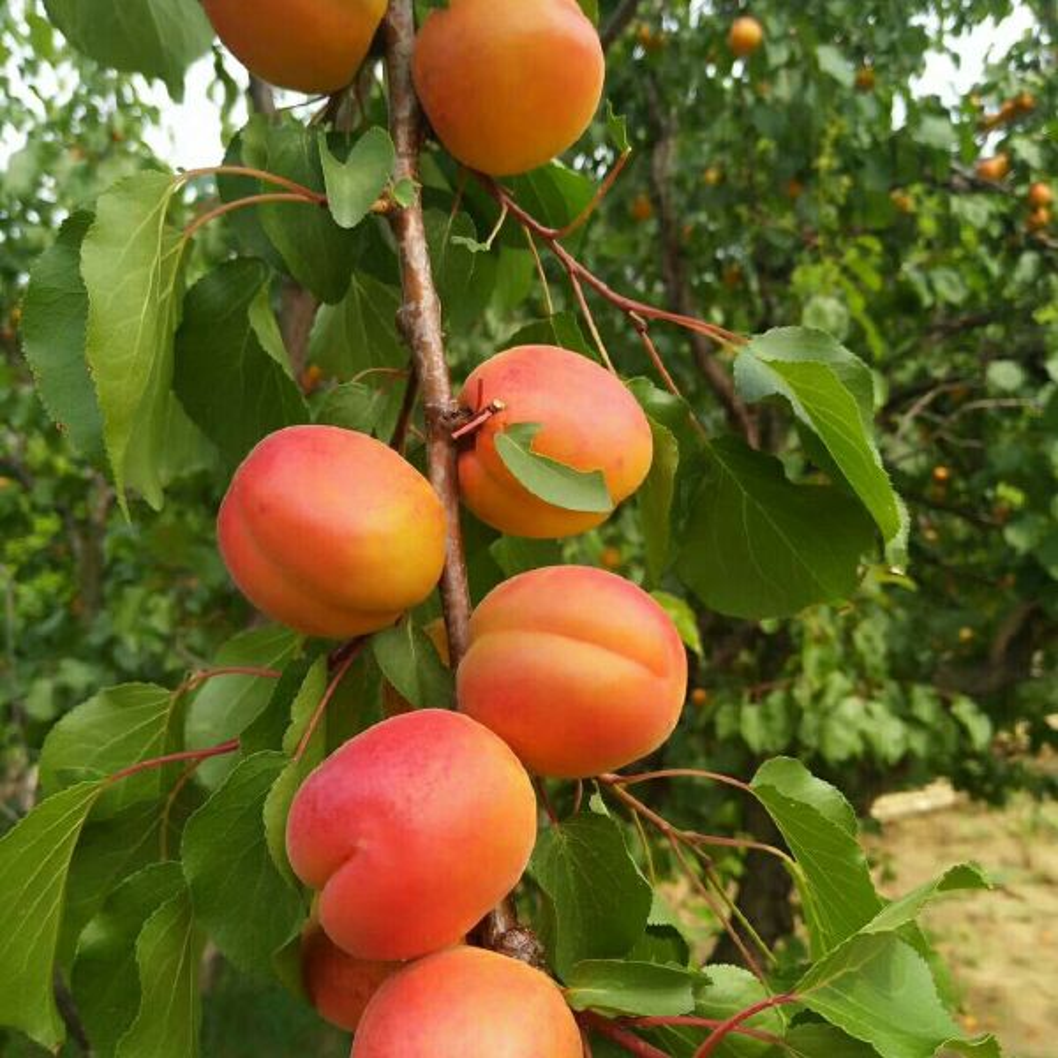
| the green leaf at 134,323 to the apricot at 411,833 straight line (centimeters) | 14.0 |
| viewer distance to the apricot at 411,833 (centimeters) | 31.3 |
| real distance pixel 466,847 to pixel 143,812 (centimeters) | 12.7 |
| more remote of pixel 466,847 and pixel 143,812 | pixel 143,812 |
